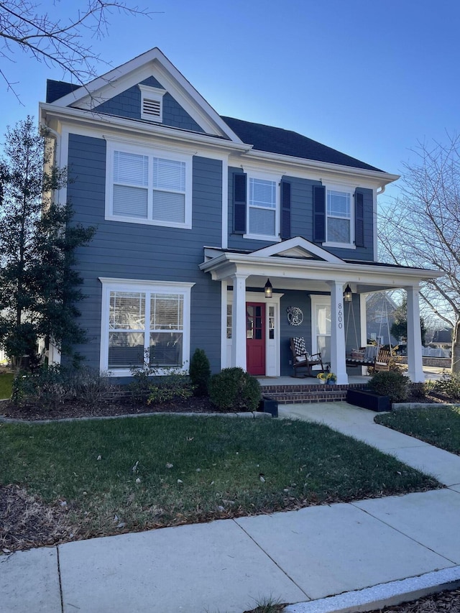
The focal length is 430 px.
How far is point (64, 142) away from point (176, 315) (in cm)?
428

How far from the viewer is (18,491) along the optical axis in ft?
13.5

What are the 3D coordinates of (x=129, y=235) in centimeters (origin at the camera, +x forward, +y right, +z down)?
(926, -217, -154)

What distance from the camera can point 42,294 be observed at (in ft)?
24.9

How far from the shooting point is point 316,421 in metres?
7.37

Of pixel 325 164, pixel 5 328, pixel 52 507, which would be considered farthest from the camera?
pixel 325 164

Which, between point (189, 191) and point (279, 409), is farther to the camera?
point (189, 191)

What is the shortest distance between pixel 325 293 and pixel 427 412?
4625mm

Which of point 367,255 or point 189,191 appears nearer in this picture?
point 189,191

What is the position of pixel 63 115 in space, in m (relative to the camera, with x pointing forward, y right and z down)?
(8.59, -3.35, -3.85)

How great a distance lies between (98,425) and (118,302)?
3.31 meters

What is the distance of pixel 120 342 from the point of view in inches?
358

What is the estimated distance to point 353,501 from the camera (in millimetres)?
4391

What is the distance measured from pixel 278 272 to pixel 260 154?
130 inches

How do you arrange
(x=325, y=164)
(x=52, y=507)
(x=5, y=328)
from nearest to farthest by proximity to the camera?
(x=52, y=507)
(x=5, y=328)
(x=325, y=164)

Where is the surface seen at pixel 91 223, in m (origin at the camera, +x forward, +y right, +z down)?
(8.94, -2.90, -1.73)

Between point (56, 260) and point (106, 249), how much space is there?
1332 millimetres

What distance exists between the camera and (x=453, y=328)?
11.9m

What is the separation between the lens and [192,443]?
5.63 m

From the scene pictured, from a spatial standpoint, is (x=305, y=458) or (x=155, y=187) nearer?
(x=305, y=458)

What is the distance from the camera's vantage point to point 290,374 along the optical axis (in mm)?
11516

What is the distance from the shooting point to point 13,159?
25.9 ft

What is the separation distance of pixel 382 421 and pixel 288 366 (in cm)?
415
